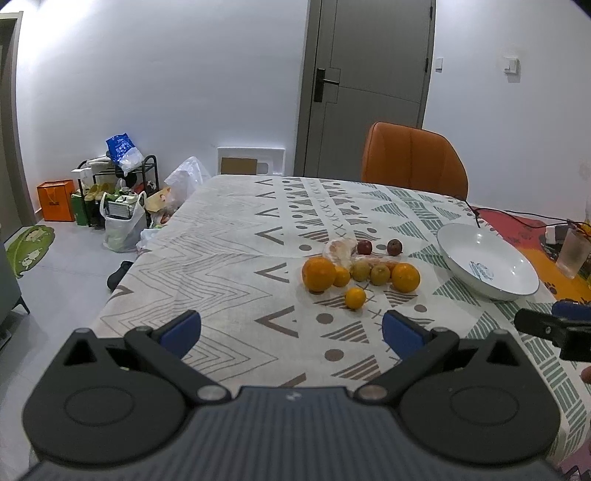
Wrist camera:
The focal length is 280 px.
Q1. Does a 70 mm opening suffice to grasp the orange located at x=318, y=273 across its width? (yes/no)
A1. Yes.

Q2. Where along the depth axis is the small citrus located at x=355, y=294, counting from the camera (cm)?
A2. Approximately 30.2 cm.

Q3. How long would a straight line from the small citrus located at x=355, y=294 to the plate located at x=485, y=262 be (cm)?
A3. Approximately 29.7 cm.

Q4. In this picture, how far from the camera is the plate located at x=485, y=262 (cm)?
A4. Approximately 40.8 cm.

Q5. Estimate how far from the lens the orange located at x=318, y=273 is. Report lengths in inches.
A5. Approximately 12.3 in.

